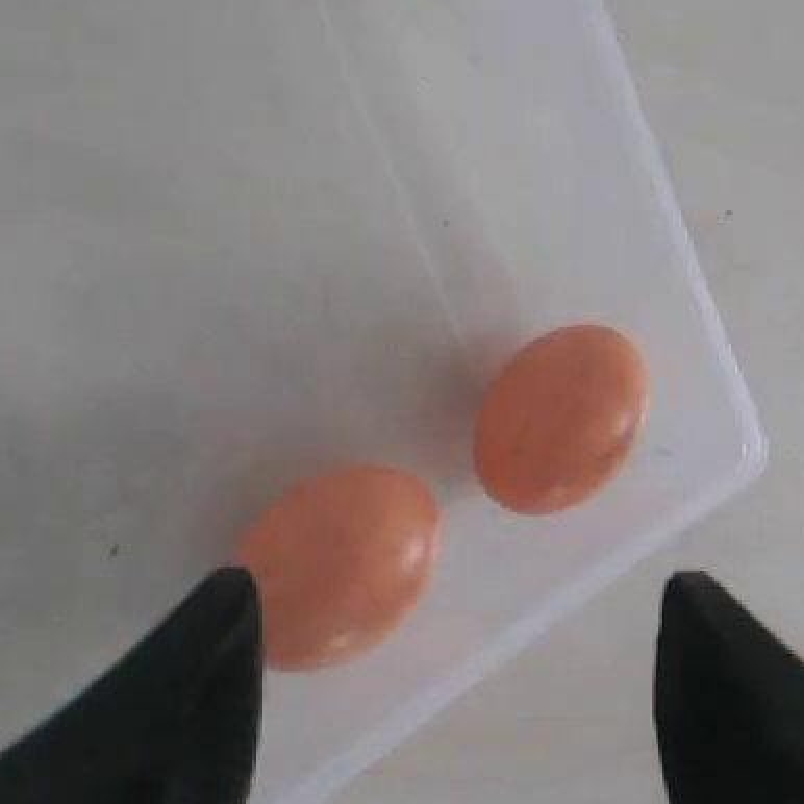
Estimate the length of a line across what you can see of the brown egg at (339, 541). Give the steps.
True size ≈ 4.3 cm
Edge pixels: (321, 476), (370, 646)
Size in pixels = √((370 − 321)² + (646 − 476)²) = 177 px
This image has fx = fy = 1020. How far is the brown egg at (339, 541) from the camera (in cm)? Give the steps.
Distance from the camera = focal length × true size ÷ size in pixels = 1020 × 4.3 ÷ 177 = 24.8 cm
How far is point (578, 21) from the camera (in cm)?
32.6
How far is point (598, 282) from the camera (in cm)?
32.8
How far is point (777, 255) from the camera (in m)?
0.36
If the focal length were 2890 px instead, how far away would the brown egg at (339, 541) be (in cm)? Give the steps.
Distance from the camera = focal length × true size ÷ size in pixels = 2890 × 4.3 ÷ 177 = 70.2 cm
